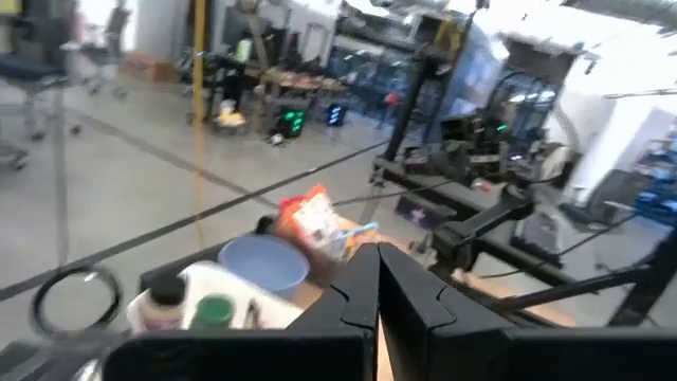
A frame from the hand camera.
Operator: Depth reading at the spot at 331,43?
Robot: 16.6 feet
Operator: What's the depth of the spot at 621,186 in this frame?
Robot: 12.4 feet
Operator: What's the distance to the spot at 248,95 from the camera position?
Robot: 15.8 feet
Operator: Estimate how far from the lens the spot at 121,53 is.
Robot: 15.7 feet
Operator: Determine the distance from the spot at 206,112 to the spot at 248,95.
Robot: 2.0 feet
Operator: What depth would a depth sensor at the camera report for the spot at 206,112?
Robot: 15.1 feet
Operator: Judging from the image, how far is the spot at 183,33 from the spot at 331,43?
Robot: 7.5 feet
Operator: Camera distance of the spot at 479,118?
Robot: 2.1 feet
